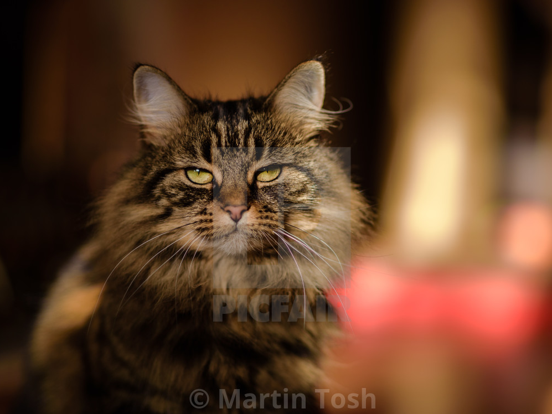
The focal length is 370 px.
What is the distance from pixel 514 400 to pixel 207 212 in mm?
1101

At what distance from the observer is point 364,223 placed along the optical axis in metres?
0.66

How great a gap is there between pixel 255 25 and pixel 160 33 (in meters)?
0.19

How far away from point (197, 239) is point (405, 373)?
1.05 m

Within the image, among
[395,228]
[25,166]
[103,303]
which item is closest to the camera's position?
[103,303]

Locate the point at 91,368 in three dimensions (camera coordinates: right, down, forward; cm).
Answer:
(-31, 27, 62)

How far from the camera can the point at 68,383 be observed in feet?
2.16

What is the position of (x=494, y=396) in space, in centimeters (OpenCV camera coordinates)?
(66, 57, 110)

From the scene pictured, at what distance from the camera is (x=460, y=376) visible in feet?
4.07

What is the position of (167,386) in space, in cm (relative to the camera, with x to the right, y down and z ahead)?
(-17, 29, 59)

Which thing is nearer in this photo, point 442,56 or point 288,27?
point 288,27

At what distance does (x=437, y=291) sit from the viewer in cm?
209

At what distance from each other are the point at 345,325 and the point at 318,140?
0.36 meters

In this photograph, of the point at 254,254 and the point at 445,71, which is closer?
the point at 254,254

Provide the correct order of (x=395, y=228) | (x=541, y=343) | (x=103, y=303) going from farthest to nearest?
(x=395, y=228) → (x=541, y=343) → (x=103, y=303)

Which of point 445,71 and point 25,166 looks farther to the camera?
point 445,71

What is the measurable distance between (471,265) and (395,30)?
1.47m

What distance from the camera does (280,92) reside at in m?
0.57

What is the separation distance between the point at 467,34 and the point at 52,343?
2.62 m

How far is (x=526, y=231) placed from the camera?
7.66ft

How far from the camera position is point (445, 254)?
2.27 meters

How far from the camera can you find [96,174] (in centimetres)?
93

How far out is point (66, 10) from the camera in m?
0.93
